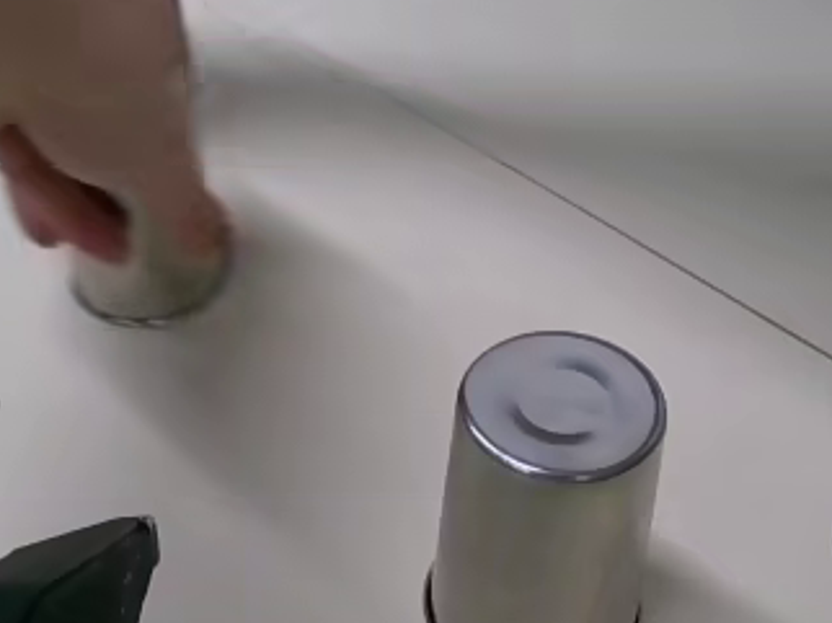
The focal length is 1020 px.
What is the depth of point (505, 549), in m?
0.22
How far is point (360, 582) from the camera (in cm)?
27.2
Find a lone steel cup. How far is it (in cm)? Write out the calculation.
Location: (546, 513)
Edges: (443, 498), (649, 530)
Apparent size = sqrt((649 - 443)**2 + (530 - 498)**2) = 208 px
Actual size ~ 4.6 cm
Depth = focal length * actual size / apparent size = 1020 * 4.6 / 208 = 22.6 cm
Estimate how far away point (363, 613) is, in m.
0.27
